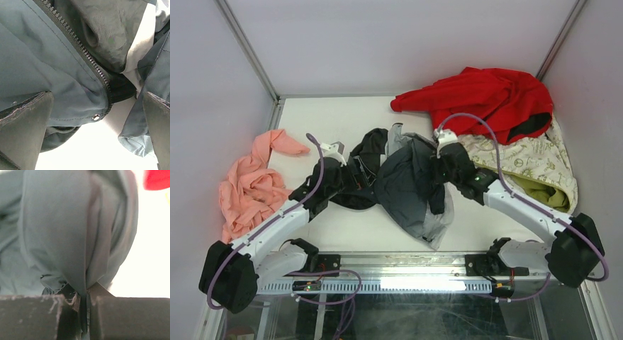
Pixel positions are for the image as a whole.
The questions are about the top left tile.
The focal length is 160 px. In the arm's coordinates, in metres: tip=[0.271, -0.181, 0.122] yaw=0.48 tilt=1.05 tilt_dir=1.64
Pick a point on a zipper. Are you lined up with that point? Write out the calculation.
Zipper: pixel (84, 52)
Where the gripper would land, going straight down: (96, 95)
Gap right in the image: about -0.018 m
Gap up in the image: about 0.037 m
Image right, in the arm's axes = (cos(yaw), sin(yaw)) = (cos(0.48), sin(0.48)) = (0.887, 0.462)
Image up, in the arm's axes = (-sin(yaw), cos(yaw)) = (-0.462, 0.887)
Move = gap right * image right + gap up * image up = -0.018 * (0.887, 0.462) + 0.037 * (-0.462, 0.887) = (-0.033, 0.025) m
Goal = tip + move = (0.271, -0.181) + (-0.033, 0.025) = (0.238, -0.156) m
Distance to move = sqrt((-0.033)^2 + 0.025^2) = 0.041 m
Lined up (within 0.02 m)? 0.041 >= 0.02, so no
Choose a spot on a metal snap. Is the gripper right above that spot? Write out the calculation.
Metal snap: pixel (95, 117)
Where the gripper would land, going straight down: (96, 95)
Gap right in the image: about 0.015 m
Gap up in the image: about -0.027 m
Image right, in the arm's axes = (cos(yaw), sin(yaw)) = (cos(0.48), sin(0.48)) = (0.887, 0.462)
Image up, in the arm's axes = (-sin(yaw), cos(yaw)) = (-0.462, 0.887)
Move = gap right * image right + gap up * image up = 0.015 * (0.887, 0.462) + (-0.027) * (-0.462, 0.887) = (0.026, -0.017) m
Goal = tip + move = (0.271, -0.181) + (0.026, -0.017) = (0.297, -0.198) m
Distance to move = sqrt(0.026^2 + (-0.017)^2) = 0.031 m
Lined up (within 0.02 m)? 0.031 >= 0.02, so no
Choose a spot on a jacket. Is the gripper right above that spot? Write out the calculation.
Jacket: pixel (19, 58)
Where the gripper would land, going straight down: (96, 95)
Gap right in the image: about -0.065 m
Gap up in the image: about 0.031 m
Image right, in the arm's axes = (cos(yaw), sin(yaw)) = (cos(0.48), sin(0.48)) = (0.887, 0.462)
Image up, in the arm's axes = (-sin(yaw), cos(yaw)) = (-0.462, 0.887)
Move = gap right * image right + gap up * image up = -0.065 * (0.887, 0.462) + 0.031 * (-0.462, 0.887) = (-0.072, -0.003) m
Goal = tip + move = (0.271, -0.181) + (-0.072, -0.003) = (0.199, -0.184) m
Distance to move = sqrt((-0.072)^2 + (-0.003)^2) = 0.072 m
Lined up (within 0.02 m)? 0.072 >= 0.02, so no
